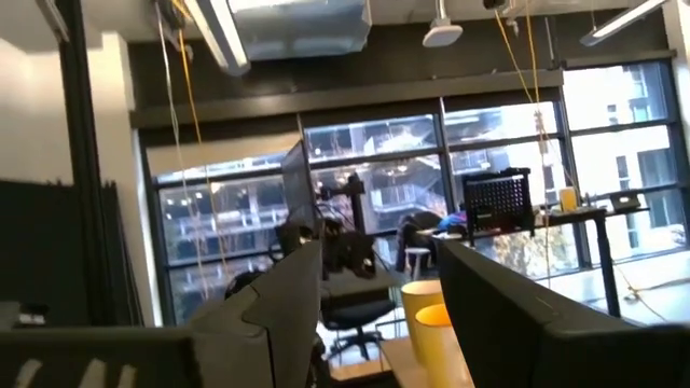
Is the separation between point 482,350 and the camera under 10 centimetres?
Yes.
Is distance camera to point 76,312 smaller than 500 centimetres?
Yes.
Which is at less depth: point 402,264 or point 596,72?
Point 402,264.
